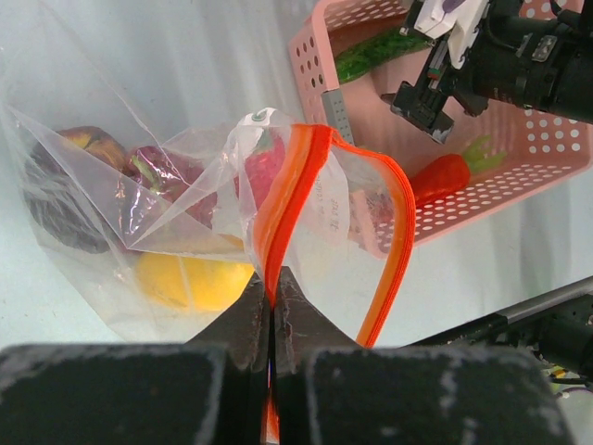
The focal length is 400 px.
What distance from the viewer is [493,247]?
1.662 feet

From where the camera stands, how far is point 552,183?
40.4cm

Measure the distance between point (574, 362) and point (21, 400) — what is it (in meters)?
0.612

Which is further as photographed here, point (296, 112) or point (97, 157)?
point (296, 112)

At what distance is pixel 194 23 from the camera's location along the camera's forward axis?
1.080 ft

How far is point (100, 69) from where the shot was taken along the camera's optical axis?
30.4cm

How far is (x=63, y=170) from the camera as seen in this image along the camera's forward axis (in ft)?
0.946

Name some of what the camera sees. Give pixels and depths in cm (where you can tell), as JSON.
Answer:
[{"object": "orange-red zipper", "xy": [292, 198]}, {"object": "dark round fruit", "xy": [60, 209], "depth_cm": 29.3}, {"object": "yellow lemon-like fruit", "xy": [183, 281]}]

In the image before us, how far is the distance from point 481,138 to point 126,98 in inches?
14.99

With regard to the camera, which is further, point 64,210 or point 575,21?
point 64,210

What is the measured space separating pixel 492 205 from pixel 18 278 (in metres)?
0.419

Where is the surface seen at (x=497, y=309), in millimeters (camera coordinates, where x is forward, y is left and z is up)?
(527, -260, -112)

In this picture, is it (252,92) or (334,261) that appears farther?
(334,261)

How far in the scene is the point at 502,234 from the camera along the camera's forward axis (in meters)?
0.511

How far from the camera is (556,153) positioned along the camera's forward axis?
1.475 feet

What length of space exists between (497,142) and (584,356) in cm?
27.8

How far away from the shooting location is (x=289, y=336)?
0.083 meters

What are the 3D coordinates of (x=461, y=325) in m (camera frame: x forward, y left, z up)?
(0.505, -0.206, -0.129)
